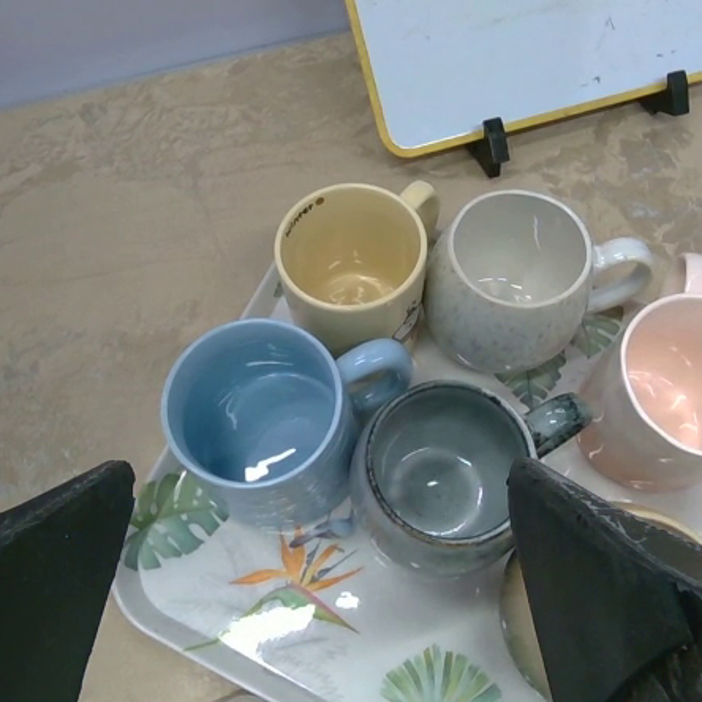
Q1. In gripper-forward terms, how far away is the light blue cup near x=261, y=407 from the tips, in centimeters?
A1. 15 centimeters.

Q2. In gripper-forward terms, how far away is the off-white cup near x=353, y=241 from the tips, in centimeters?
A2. 22 centimeters.

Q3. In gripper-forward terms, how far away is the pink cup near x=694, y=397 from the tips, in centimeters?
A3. 14 centimeters.

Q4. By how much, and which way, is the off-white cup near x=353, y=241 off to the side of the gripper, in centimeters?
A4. 1 centimeter to the right.

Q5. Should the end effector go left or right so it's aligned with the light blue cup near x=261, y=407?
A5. Left.

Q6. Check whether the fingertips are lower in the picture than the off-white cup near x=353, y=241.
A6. Yes.

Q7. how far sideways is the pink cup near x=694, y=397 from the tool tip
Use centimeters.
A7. 21 centimeters to the right.

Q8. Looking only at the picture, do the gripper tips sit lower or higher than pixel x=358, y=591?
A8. The gripper tips are higher in the picture.

